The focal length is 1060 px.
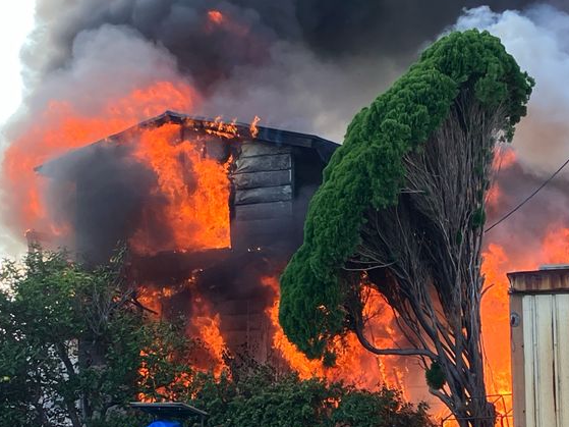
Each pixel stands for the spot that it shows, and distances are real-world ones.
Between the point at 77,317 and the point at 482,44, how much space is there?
8.81 m

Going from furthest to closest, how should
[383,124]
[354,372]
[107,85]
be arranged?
[107,85] > [354,372] > [383,124]

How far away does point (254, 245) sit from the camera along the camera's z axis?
23206 millimetres

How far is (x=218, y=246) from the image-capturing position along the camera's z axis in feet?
78.8

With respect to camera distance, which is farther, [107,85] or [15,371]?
[107,85]

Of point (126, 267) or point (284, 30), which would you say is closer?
point (126, 267)

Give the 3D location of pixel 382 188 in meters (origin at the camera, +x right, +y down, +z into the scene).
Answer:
(1.51, -0.39, 16.41)

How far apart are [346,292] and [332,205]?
65.1 inches

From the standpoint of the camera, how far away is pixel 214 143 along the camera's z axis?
24328mm

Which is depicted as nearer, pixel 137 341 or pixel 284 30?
pixel 137 341

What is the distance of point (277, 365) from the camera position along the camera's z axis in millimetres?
21050

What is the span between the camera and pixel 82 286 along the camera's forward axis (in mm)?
19874

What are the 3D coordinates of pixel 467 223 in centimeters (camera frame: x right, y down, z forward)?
(307, 17, 1762)

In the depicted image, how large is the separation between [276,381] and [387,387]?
1.88m

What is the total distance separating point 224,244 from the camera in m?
24.0

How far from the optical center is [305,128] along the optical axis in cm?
3017

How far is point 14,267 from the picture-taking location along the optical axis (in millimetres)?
19874

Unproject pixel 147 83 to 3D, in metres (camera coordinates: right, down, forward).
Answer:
(-3.56, -3.39, 28.05)

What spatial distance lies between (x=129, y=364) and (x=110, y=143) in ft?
24.9

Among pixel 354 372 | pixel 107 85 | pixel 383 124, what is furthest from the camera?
pixel 107 85

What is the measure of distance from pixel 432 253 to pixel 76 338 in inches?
269

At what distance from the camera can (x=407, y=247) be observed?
17517mm

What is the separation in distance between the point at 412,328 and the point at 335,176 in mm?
3089
